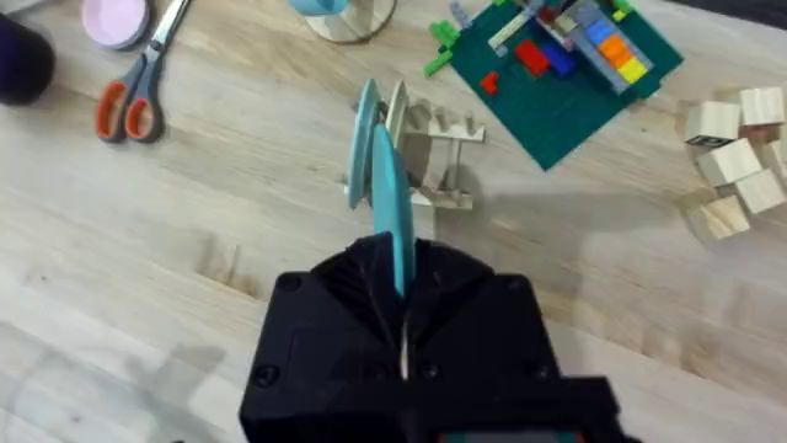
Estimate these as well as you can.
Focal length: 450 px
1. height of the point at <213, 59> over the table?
0 millimeters
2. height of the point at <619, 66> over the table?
69 millimeters
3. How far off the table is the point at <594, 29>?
73 millimeters
